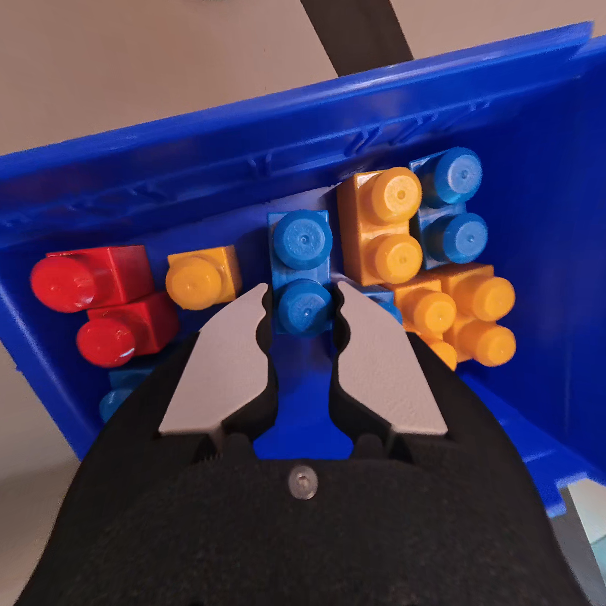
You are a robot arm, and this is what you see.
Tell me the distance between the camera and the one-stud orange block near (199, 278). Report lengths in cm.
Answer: 12.4 cm.
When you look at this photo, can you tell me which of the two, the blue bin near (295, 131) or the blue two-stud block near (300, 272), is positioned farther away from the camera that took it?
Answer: The blue two-stud block.
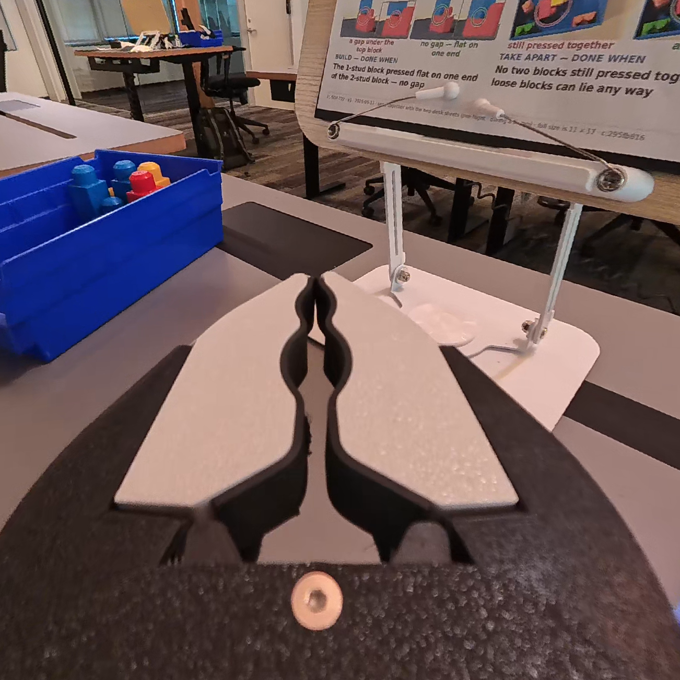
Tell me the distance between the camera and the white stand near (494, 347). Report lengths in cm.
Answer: 36.5 cm.
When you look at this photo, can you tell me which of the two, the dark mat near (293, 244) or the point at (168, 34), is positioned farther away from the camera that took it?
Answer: The point at (168, 34).
